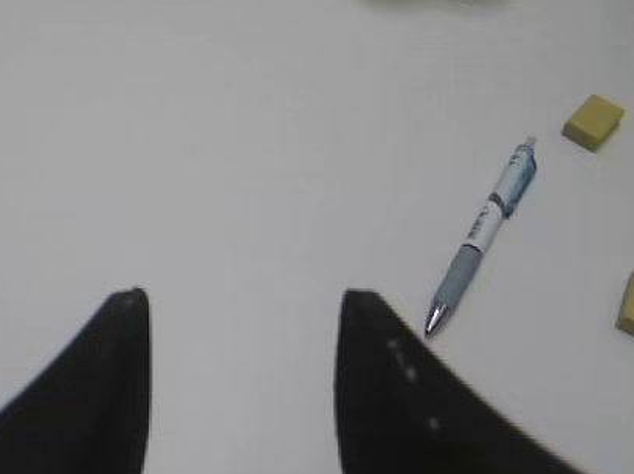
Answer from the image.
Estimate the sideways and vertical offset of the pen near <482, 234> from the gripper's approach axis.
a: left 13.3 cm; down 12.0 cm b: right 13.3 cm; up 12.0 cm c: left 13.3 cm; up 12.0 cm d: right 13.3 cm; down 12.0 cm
d

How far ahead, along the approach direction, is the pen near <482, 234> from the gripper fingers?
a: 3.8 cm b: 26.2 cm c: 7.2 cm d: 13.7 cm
b

